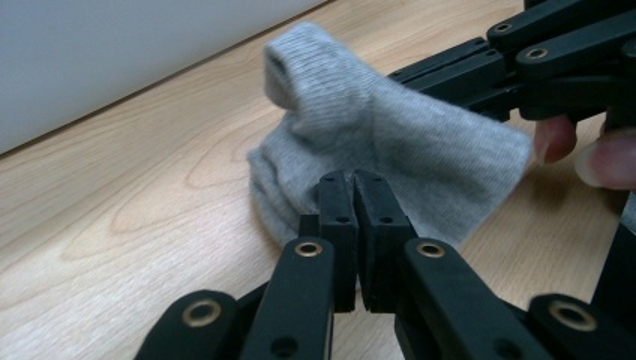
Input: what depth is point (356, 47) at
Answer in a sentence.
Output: The z-distance from the camera to point (356, 47) is 20.8 cm.
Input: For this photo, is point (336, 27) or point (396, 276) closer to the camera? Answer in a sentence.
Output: Out of point (336, 27) and point (396, 276), closest to the camera is point (396, 276).
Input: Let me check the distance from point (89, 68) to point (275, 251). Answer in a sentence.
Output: The actual distance between point (89, 68) and point (275, 251) is close to 10.2 cm.
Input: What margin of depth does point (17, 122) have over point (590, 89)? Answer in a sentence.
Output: Seen from the camera, point (17, 122) lies further off than point (590, 89) by about 3.3 cm.
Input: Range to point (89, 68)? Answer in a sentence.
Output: In camera coordinates, point (89, 68) has a depth of 12.7 cm.
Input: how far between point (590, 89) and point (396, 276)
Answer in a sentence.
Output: distance from point (590, 89) to point (396, 276) is roughly 7.2 cm
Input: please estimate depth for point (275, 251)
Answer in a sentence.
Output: From the lens, point (275, 251) is about 11.6 cm away.
